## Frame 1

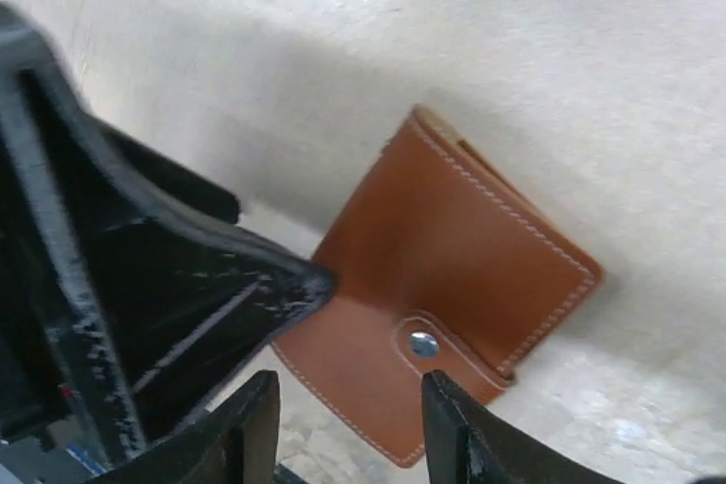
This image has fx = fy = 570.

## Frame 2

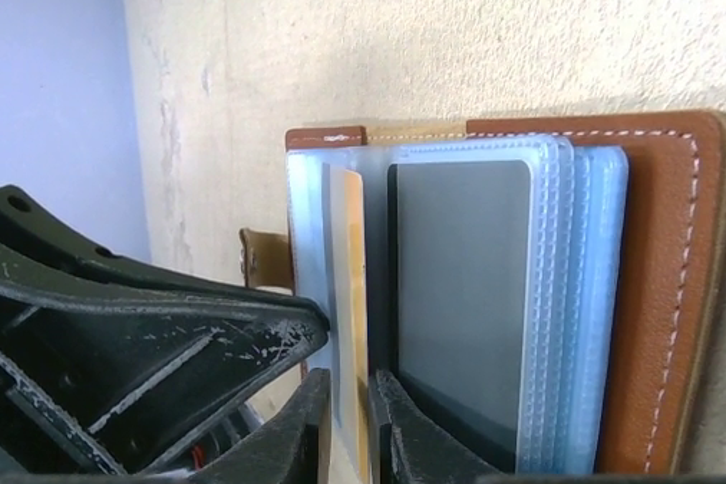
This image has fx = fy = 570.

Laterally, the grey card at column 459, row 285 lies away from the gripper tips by 2.2 centimeters right.
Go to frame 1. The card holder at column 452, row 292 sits 4.6 centimeters from the gripper's fingertips.
